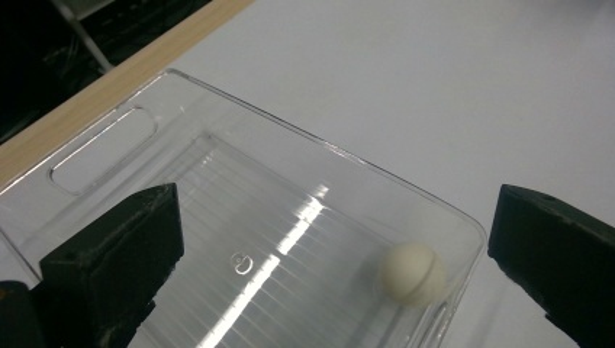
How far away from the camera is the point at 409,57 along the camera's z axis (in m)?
0.353

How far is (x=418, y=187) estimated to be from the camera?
0.260 meters

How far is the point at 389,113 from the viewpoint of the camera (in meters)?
0.310

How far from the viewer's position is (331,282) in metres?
0.227

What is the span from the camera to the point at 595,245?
6.2 centimetres

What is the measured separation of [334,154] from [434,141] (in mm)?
92

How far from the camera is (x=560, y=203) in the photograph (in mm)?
76

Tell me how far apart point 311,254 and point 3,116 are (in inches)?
64.03

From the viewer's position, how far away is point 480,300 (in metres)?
0.212

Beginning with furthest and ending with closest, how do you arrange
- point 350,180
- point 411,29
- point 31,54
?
point 31,54 → point 411,29 → point 350,180

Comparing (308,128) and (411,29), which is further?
(411,29)

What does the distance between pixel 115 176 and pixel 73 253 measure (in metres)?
0.286

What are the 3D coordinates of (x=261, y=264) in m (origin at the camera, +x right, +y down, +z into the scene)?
(-0.035, 0.069, 0.239)

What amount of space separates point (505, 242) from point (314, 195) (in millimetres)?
191

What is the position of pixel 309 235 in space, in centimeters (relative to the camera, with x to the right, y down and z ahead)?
(0.2, 4.8, 24.8)

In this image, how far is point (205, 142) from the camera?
12.28 inches

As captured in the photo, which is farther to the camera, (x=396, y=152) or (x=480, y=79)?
(x=480, y=79)

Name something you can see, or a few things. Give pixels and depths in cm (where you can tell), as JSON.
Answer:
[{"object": "small white ball", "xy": [412, 270], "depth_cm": 18.2}, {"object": "clear plastic tray", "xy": [219, 152]}]
